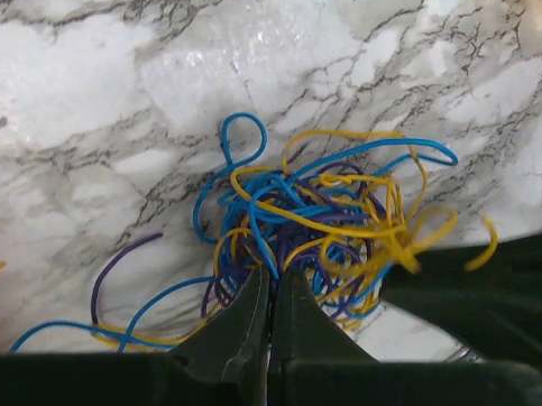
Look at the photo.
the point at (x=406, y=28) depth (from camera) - 20.8 cm.
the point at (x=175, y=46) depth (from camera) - 17.2 cm.
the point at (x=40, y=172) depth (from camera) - 16.1 cm.
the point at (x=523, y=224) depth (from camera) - 26.1 cm.
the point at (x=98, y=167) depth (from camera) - 16.8 cm.
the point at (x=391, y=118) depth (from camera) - 21.3 cm.
